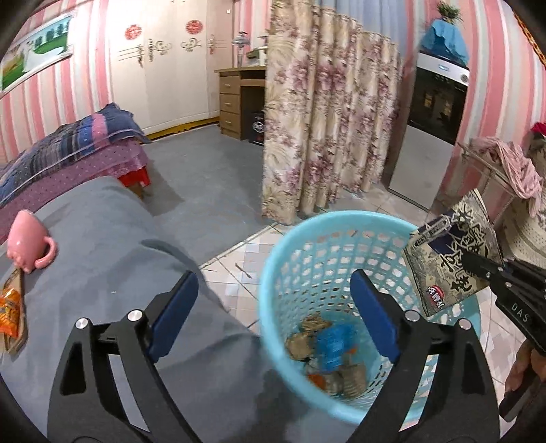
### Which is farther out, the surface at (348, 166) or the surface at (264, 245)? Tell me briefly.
The surface at (348, 166) is deeper.

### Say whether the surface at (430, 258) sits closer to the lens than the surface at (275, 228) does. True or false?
True

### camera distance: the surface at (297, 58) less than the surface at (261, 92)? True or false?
True

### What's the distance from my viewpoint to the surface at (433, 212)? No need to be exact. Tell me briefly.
1148 millimeters from the camera.

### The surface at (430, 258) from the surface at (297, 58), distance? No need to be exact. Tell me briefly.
About 625 millimeters, straight-line.

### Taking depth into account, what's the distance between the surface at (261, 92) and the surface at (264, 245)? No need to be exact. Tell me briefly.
Around 1552 millimeters, point to point.

